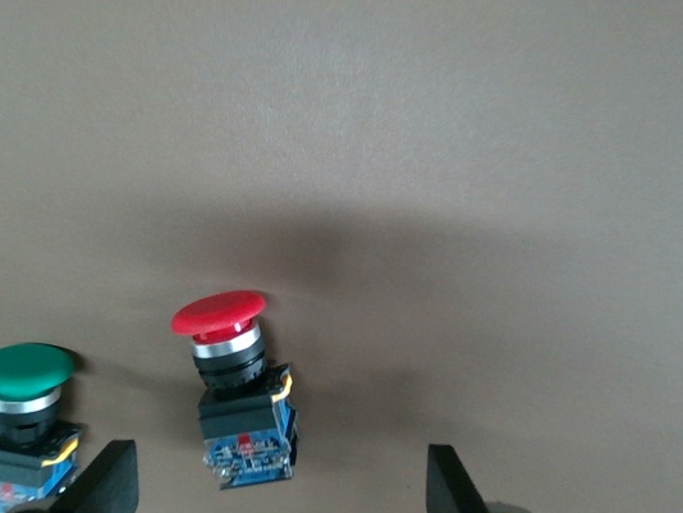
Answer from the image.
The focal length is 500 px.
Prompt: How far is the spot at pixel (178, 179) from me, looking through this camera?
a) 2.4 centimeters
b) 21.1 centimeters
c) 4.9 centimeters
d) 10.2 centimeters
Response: b)

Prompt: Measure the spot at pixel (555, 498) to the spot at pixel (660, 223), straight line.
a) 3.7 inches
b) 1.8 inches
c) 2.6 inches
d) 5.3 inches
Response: d)

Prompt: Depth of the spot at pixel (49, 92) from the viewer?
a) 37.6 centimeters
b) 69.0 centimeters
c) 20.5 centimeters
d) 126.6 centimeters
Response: c)

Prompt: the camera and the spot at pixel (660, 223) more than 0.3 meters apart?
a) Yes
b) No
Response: b)

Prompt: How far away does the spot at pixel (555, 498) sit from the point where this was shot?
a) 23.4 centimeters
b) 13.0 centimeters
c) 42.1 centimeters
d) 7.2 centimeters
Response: a)

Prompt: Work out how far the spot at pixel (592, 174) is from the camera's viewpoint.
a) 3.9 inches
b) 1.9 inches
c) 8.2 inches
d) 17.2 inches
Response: c)

